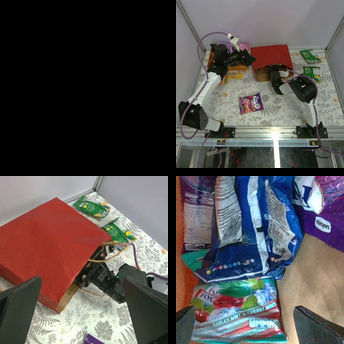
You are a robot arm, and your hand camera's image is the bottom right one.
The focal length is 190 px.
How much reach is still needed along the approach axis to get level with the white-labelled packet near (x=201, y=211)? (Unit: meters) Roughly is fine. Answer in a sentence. Moving straight along its axis, the tool tip reaches the level of the white-labelled packet near (x=201, y=211) after 0.16 m.
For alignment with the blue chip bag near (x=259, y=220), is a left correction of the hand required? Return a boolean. false
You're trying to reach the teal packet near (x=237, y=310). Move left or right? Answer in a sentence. Relative to the end effector, the teal packet near (x=237, y=310) falls on the left.
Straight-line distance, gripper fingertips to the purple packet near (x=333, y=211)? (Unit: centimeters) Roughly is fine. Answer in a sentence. The distance from the fingertips to the purple packet near (x=333, y=211) is 10 cm.
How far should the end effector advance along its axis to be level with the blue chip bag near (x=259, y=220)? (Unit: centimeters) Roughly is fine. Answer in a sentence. The remaining forward travel before the fingers are even with the blue chip bag near (x=259, y=220) is 14 cm.
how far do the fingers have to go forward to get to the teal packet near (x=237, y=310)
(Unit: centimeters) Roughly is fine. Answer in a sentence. The teal packet near (x=237, y=310) lies ahead of the gripper tips, along the gripper axis, by 6 cm.
